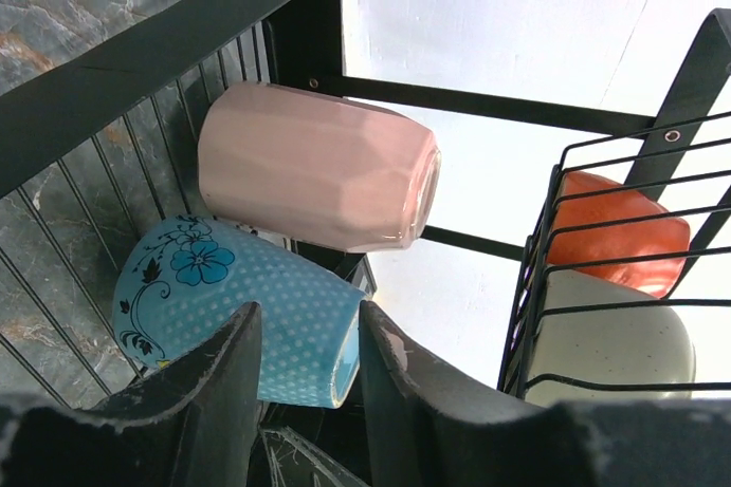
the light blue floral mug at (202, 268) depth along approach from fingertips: 5.2 centimetres.
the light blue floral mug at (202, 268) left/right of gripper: Left.
